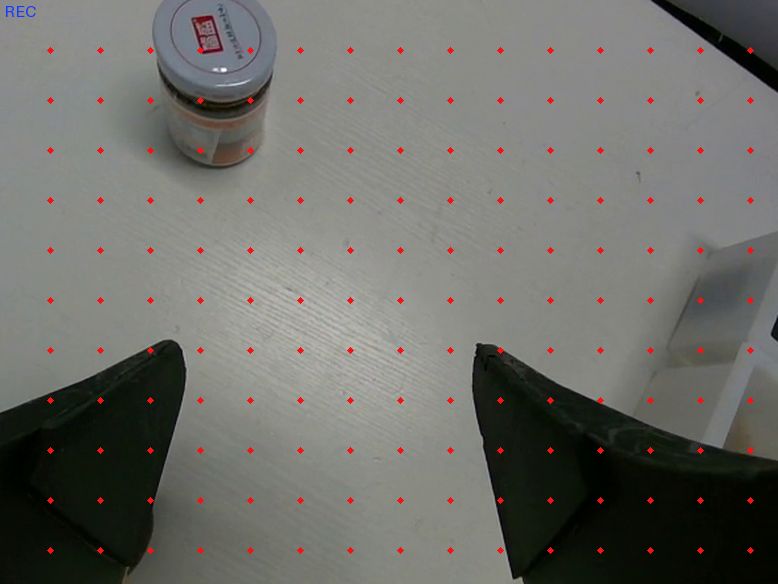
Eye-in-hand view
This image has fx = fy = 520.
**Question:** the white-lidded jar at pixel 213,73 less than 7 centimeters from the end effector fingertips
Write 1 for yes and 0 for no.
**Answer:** 0

